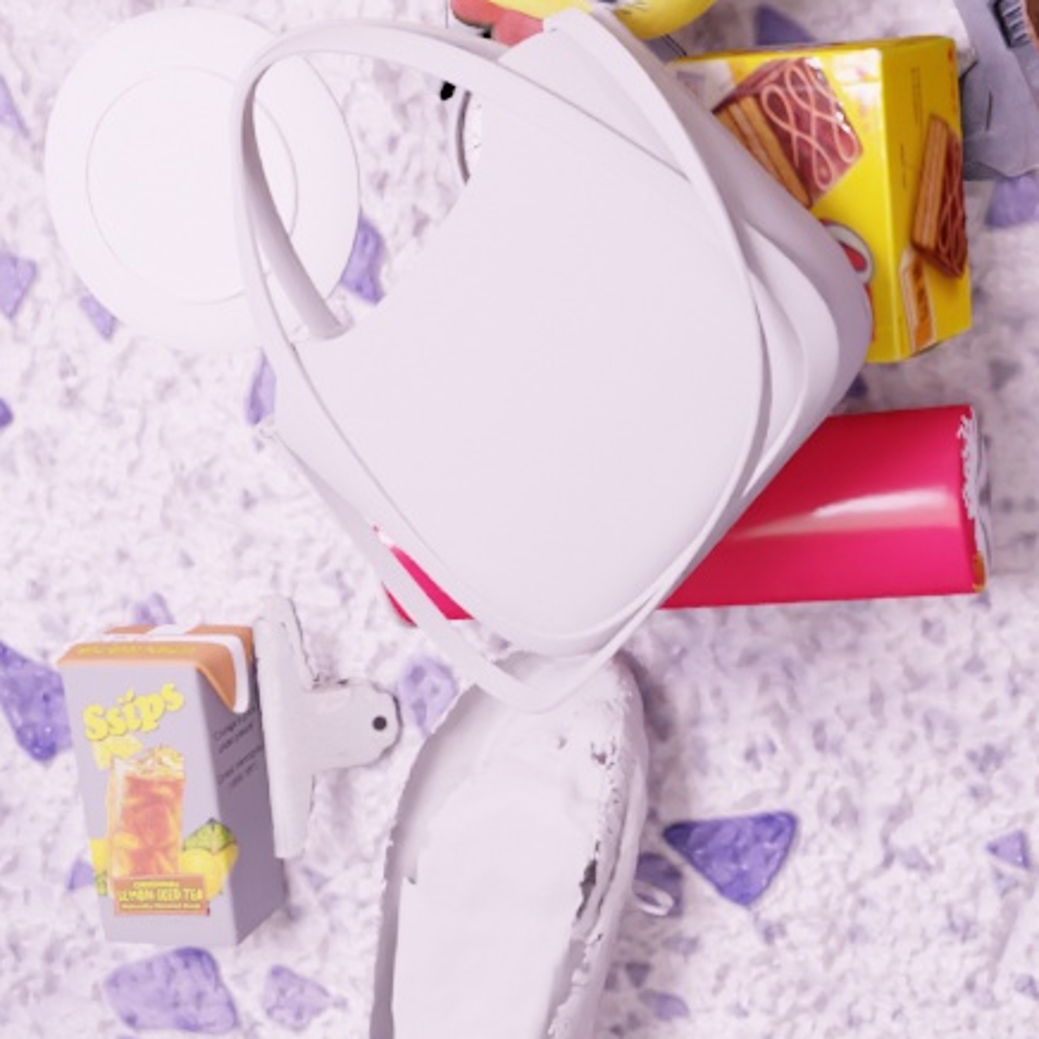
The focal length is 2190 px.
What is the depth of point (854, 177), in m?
0.72
